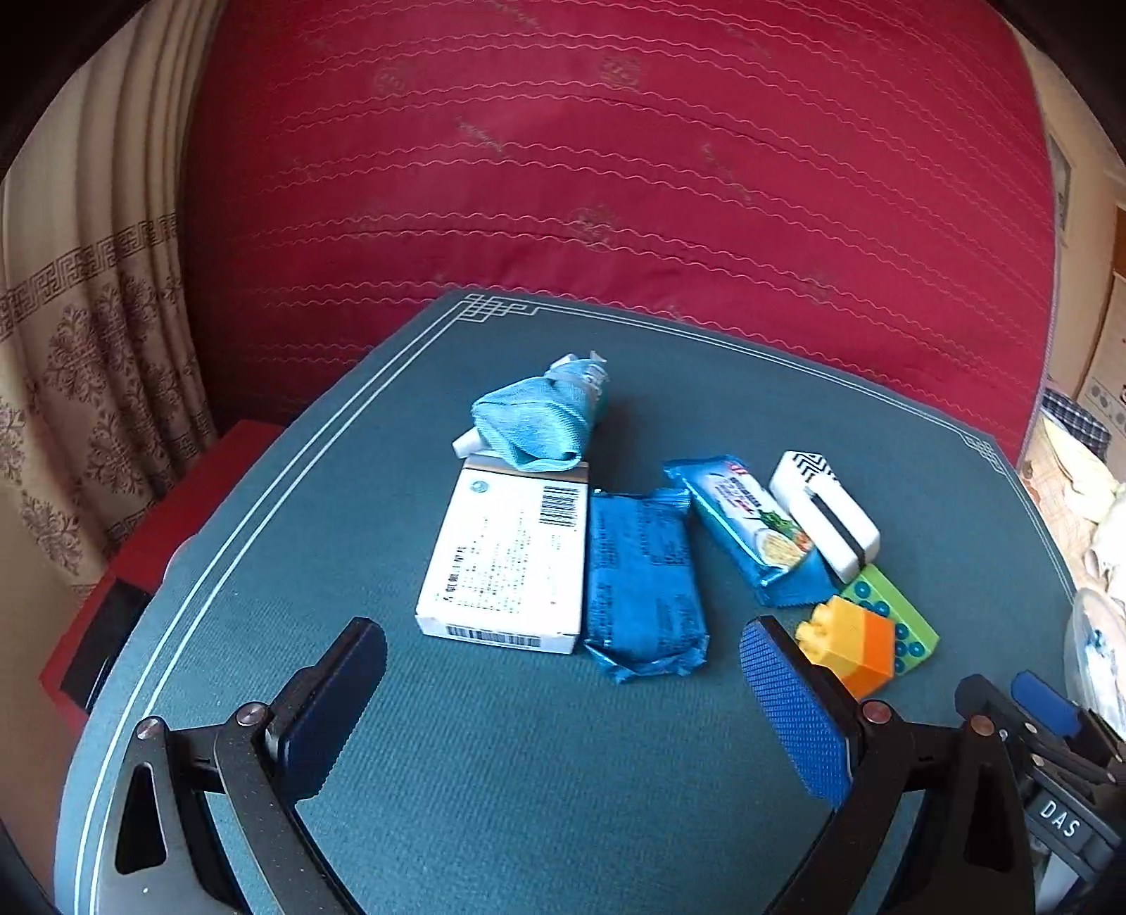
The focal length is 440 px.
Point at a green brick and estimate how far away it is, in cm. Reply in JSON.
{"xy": [894, 623], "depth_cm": 15.7}
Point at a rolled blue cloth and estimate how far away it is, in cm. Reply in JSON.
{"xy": [538, 423], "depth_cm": 19.6}
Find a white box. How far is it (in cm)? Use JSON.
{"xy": [507, 560], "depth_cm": 18.0}
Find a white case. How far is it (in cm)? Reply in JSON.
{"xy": [823, 518], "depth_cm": 18.2}
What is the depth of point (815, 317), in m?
0.49
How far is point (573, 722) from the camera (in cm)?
15.2
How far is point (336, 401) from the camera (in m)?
0.28
